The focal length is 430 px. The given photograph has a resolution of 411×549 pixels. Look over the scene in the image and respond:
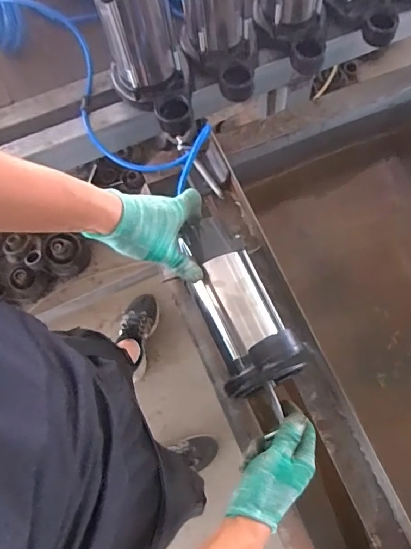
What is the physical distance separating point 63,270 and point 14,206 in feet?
3.61

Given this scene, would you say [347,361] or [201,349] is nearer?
[201,349]

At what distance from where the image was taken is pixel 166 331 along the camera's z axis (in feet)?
5.07

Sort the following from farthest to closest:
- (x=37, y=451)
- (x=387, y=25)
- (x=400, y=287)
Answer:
(x=400, y=287) → (x=387, y=25) → (x=37, y=451)

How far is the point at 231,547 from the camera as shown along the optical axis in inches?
15.09

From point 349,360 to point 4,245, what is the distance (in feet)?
3.79

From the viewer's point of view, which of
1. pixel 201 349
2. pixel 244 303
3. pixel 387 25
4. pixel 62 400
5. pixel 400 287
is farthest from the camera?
pixel 400 287

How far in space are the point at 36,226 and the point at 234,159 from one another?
372mm

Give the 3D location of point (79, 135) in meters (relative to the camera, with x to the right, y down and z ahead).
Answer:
(-0.185, -0.201, 0.753)

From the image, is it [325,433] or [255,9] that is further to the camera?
[255,9]

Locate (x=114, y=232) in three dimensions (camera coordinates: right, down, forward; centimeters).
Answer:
(-9.2, -3.6, 49.1)

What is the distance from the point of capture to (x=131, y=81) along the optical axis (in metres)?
0.72

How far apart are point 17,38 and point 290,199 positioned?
1.755ft

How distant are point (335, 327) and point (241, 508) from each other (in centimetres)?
45.5

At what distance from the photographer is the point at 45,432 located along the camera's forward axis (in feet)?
1.02

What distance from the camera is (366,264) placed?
87.4 centimetres

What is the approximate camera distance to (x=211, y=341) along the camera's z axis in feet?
1.98

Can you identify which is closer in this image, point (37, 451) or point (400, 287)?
point (37, 451)

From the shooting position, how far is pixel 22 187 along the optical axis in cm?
43.1

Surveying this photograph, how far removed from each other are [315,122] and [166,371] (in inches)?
35.95

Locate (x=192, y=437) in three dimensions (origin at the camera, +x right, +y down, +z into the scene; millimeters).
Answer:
(-36, 521, 1275)

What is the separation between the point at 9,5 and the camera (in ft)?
2.57

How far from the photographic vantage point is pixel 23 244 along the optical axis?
1.48m
